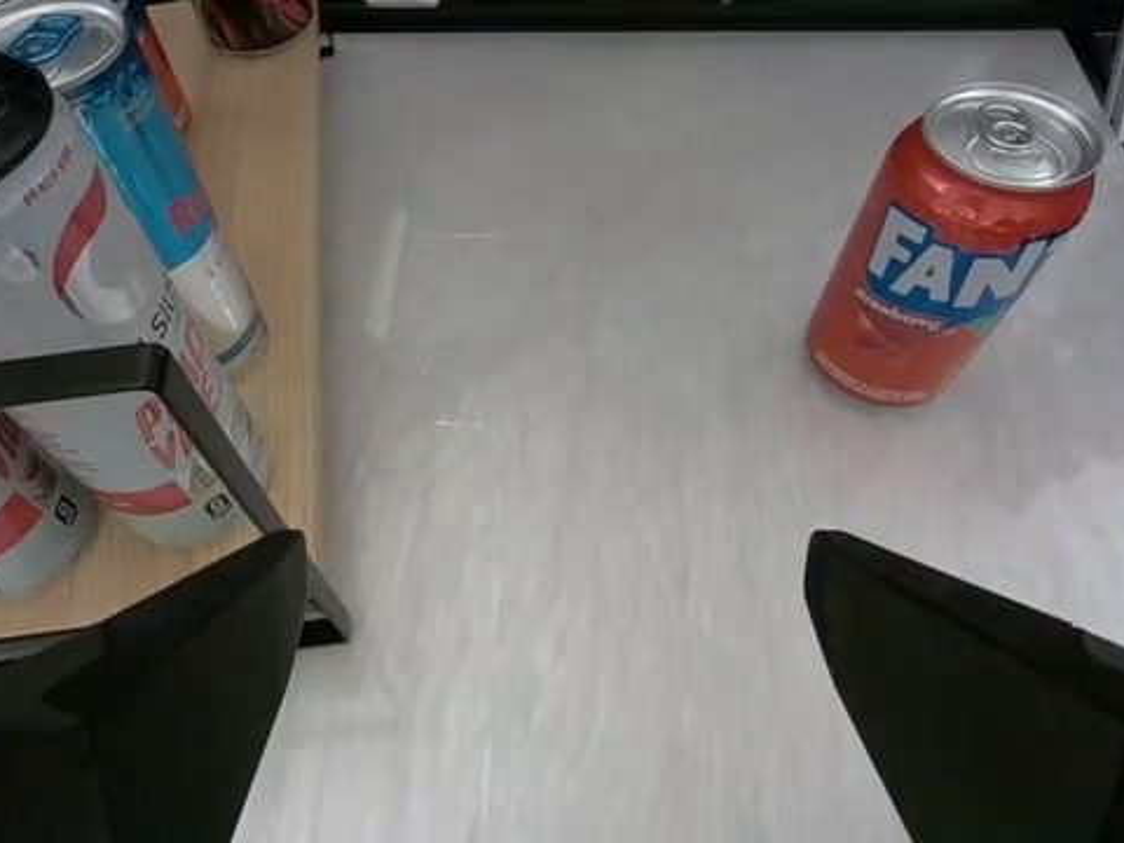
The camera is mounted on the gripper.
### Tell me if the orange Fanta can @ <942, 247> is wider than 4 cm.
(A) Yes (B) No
(A)

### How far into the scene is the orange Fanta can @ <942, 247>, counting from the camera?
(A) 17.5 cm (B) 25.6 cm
(B)

